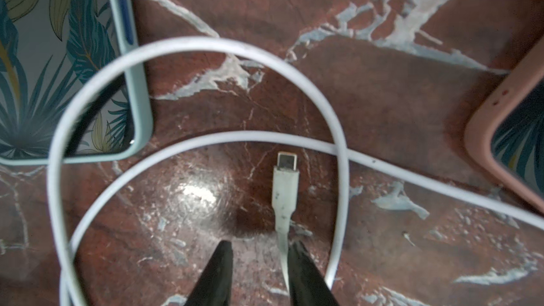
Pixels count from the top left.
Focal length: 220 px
Robot, how far forward along the approach axis is the pink-cased phone at pixel x=512, y=88 from your fingertips? approximately 16 mm
Is the gripper pointing at the pink-cased phone at pixel x=512, y=88 tightly enough, meaning within 50 mm? nope
